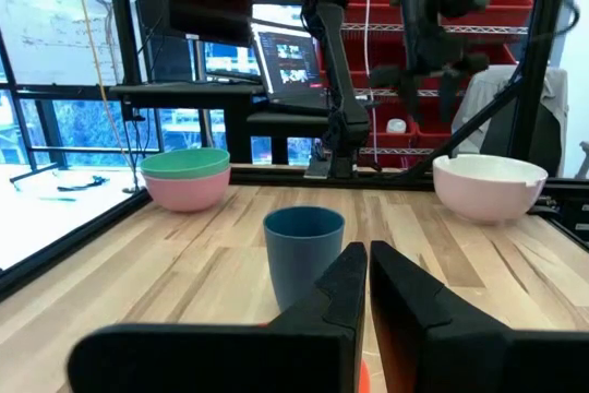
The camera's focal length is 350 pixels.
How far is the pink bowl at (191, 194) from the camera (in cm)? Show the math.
Real size ≈ 12.3 cm
Opposite edges: (151, 194), (226, 188)
Size in pixels = √((226 − 151)² + (194 − 188)²) = 75 px
Distance = focal length × real size / size in pixels = 350 × 12.3 / 75 = 57.4 cm
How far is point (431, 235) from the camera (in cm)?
55.4
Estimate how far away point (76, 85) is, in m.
2.942
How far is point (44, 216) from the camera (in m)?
2.638
